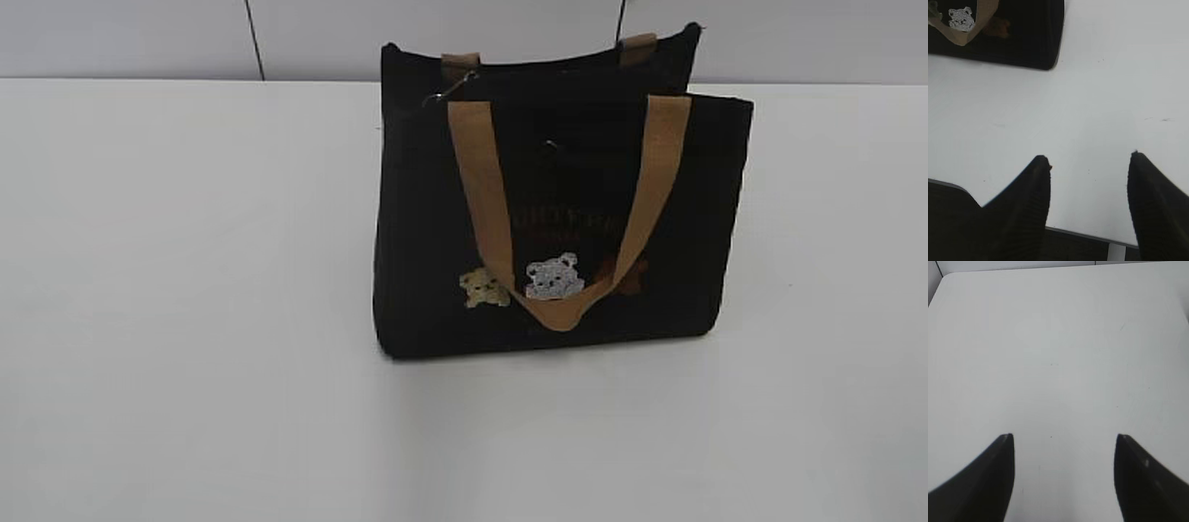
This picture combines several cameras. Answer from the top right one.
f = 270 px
Please state the horizontal and vertical adjustment that aligns the gripper's axis with the bag at (1021, 33). [inches] A rough figure will do. -> 4 inches left, then 1 inch up
Would the hand remain short of the bag at (1021, 33) following a 22 inches forward move along its axis? (yes/no) -> no
